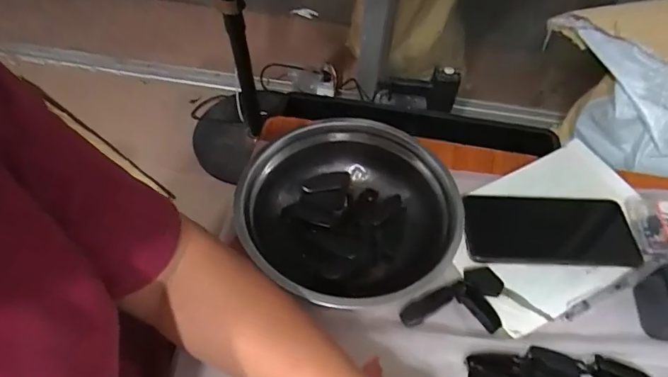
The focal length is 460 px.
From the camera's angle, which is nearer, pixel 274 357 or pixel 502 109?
pixel 274 357

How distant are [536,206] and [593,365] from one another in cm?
16.0

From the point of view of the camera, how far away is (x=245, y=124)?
1.29m

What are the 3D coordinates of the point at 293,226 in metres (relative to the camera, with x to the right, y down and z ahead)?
(-0.040, 0.037, 0.449)

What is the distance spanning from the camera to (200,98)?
4.570 ft

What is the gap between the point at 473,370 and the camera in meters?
0.37

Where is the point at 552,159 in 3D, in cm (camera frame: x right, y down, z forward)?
(24.3, -3.2, 51.1)

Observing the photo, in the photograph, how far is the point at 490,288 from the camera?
1.414 ft

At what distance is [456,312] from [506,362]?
59mm

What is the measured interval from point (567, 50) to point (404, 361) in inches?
43.08

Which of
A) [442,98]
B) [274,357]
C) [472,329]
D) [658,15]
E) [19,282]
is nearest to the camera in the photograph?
[19,282]

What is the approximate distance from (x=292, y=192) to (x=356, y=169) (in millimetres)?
74

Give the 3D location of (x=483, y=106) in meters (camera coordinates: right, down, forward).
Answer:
(0.428, -0.234, 1.314)

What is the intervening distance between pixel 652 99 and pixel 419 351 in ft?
2.79

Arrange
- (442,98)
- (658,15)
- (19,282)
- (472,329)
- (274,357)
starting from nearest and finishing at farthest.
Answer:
1. (19,282)
2. (274,357)
3. (472,329)
4. (658,15)
5. (442,98)

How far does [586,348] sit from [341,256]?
226 millimetres

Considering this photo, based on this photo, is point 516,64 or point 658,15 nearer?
point 658,15

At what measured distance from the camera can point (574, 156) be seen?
0.51m

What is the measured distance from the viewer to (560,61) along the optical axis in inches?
49.21

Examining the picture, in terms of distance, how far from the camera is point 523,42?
1.24m

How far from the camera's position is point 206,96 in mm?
1389

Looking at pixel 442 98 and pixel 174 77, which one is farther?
pixel 174 77

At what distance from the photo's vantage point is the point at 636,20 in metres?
0.92
